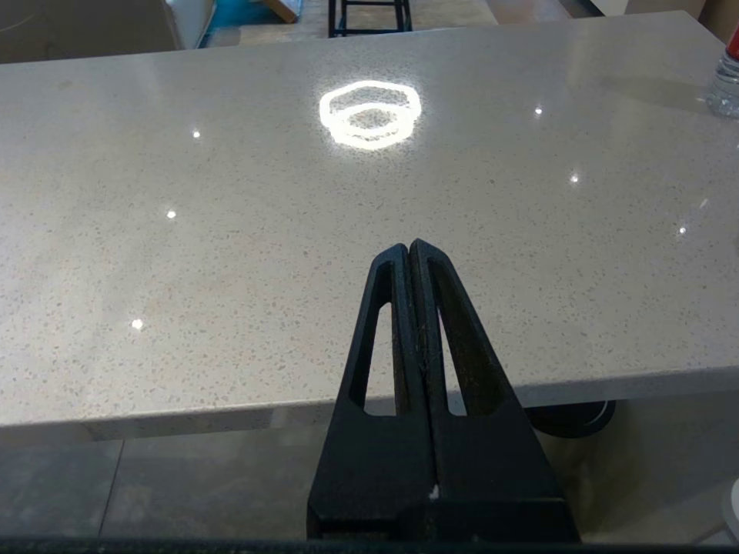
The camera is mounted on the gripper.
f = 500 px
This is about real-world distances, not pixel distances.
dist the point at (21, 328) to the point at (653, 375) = 48.7 cm
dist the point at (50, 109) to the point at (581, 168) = 64.8 cm
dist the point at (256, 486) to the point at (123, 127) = 84.0 cm
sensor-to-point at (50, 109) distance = 62.6 cm
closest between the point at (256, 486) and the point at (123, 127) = The point at (123, 127)
